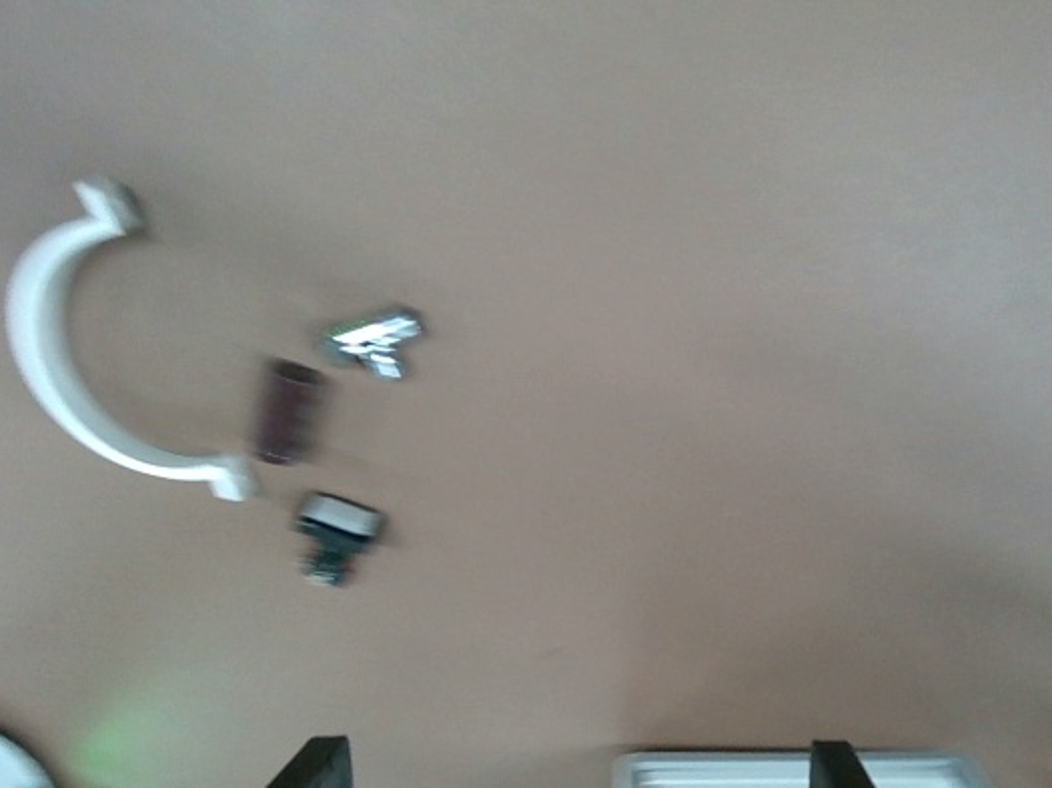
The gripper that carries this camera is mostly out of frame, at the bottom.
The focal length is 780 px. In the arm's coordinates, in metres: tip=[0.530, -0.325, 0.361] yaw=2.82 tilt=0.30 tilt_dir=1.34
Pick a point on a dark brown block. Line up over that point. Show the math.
Dark brown block: at (287, 410)
Spot straight below the gripper: (595, 372)
Offset right in the picture ≈ -0.194 m
Offset up in the picture ≈ -0.015 m
Picture right, in the arm's axes = (cos(yaw), sin(yaw)) = (cos(2.82), sin(2.82)) = (-0.949, 0.316)
Picture up, in the arm's axes = (-sin(yaw), cos(yaw)) = (-0.316, -0.949)
Move = offset right × picture right + offset up × picture up = -0.194 × (-0.949, 0.316) + (-0.015) × (-0.316, -0.949) = (0.189, -0.047) m
Target = tip + move = (0.530, -0.325) + (0.189, -0.047) = (0.719, -0.372) m
Length of the move = √(0.189² + (-0.047)²) = 0.195 m
Already lined up (within 0.02 m)? 0.195 ≥ 0.02, so no
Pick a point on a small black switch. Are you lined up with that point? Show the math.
Small black switch: at (337, 534)
Spot straight below the gripper: (595, 372)
Offset right in the picture ≈ -0.173 m
Offset up in the picture ≈ -0.098 m
Picture right, in the arm's axes = (cos(yaw), sin(yaw)) = (cos(2.82), sin(2.82)) = (-0.949, 0.316)
Picture up, in the arm's axes = (-sin(yaw), cos(yaw)) = (-0.316, -0.949)
Move = offset right × picture right + offset up × picture up = -0.173 × (-0.949, 0.316) + (-0.098) × (-0.316, -0.949) = (0.195, 0.038) m
Target = tip + move = (0.530, -0.325) + (0.195, 0.038) = (0.725, -0.287) m
Length of the move = √(0.195² + 0.038²) = 0.199 m
Lined up (within 0.02 m)? 0.199 ≥ 0.02, so no
